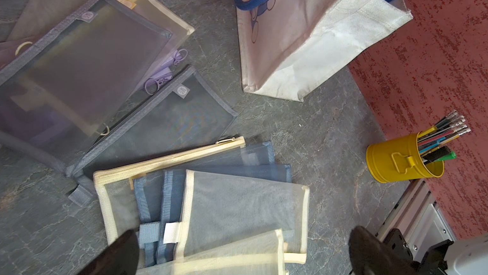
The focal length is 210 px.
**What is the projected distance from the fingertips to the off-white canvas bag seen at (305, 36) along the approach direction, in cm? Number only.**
24.5

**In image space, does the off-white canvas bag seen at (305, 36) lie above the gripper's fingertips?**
yes

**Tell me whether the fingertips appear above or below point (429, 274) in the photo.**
above

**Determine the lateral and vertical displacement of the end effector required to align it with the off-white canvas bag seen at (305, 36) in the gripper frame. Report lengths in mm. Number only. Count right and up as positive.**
(83, 48)

